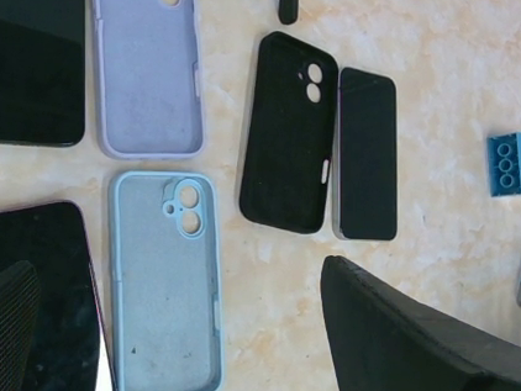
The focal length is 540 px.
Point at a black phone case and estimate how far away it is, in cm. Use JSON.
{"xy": [290, 121], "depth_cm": 42.0}
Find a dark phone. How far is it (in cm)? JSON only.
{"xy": [367, 151], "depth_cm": 45.5}
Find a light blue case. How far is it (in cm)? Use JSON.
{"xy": [163, 257], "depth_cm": 35.6}
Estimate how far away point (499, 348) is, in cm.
8.5
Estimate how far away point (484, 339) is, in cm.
9.0
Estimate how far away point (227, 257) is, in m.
0.385
